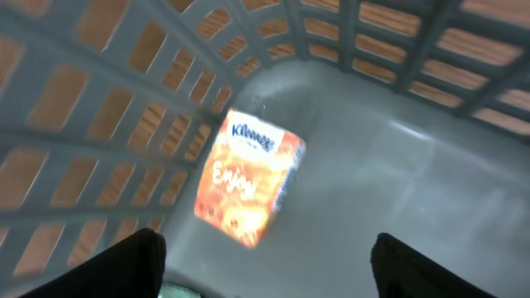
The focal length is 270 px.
Pretend the robot grabs the grey basket at (87, 64) and brings it to the orange carton at (257, 152). Does the gripper carry it left or right in the frame?

right

Relative to the grey basket at (87, 64), is the orange carton at (257, 152) farther from or closer to the camera?

farther

Moving the grey basket at (87, 64) toward the orange carton at (257, 152): up or down, as seen in the picture?

down

